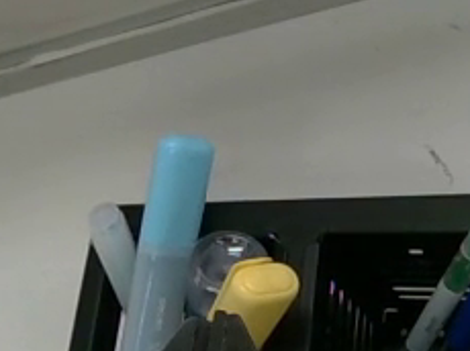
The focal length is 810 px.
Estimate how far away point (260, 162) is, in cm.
47.8
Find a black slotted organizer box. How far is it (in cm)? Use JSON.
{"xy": [368, 256], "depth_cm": 31.2}
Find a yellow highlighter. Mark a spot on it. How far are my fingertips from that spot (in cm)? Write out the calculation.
Where the fingertips would meet: pixel (214, 334), depth: about 14.9 cm
Yellow highlighter: pixel (260, 286), depth: about 25.6 cm
Ahead = object depth - fingertip depth = 25.6 - 14.9 = 10.7 cm
Right of the fingertips: about 1.1 cm
Down from the fingertips: about -0.1 cm
Straight-line distance = sqrt(ahead^2 + right^2 + down^2) = sqrt(10.7^2 + 1.1^2 + (-0.1)^2) = 10.8 cm
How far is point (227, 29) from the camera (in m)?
0.526
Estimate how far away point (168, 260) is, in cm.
30.5
